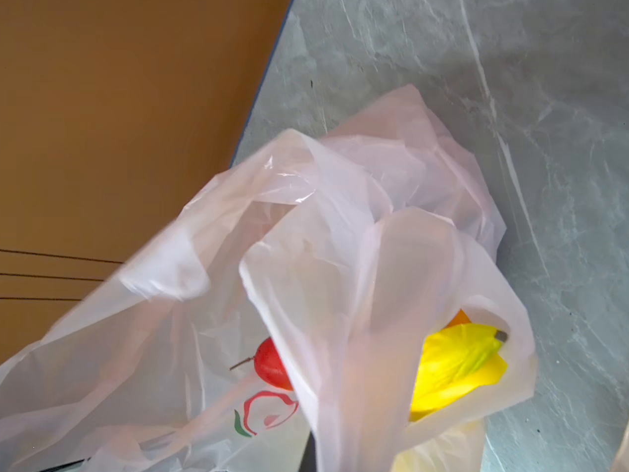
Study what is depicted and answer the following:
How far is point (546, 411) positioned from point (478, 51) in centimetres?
32.6

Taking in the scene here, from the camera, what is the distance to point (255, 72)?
63.6 centimetres

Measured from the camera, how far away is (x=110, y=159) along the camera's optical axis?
1.786 ft

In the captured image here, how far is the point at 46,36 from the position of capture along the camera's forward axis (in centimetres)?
45.1

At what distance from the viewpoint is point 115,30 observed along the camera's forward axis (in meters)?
0.490

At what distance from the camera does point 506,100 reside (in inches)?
12.43

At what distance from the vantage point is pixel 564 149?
277 mm

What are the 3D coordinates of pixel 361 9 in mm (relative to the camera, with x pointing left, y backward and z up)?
(-66, -461, 286)

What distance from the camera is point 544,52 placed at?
0.301 m

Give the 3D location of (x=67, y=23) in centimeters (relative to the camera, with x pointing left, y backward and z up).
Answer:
(31.1, -45.8, 25.1)

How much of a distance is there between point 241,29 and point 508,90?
45.9 cm

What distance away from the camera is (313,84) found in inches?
19.67

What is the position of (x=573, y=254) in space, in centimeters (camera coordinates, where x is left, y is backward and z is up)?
(-21.5, -26.0, -1.5)

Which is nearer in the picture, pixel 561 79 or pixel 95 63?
pixel 561 79

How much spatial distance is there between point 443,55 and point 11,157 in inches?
22.03

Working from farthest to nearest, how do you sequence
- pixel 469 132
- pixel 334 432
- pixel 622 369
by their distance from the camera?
pixel 469 132 > pixel 622 369 > pixel 334 432

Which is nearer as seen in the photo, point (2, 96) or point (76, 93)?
point (2, 96)

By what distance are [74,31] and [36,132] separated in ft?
0.441

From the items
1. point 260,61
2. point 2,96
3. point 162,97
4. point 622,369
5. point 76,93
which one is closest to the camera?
point 622,369

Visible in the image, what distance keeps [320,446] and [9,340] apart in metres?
0.688

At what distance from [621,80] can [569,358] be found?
215 millimetres

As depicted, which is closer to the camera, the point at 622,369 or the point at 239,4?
the point at 622,369

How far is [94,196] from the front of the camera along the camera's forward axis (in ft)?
1.809
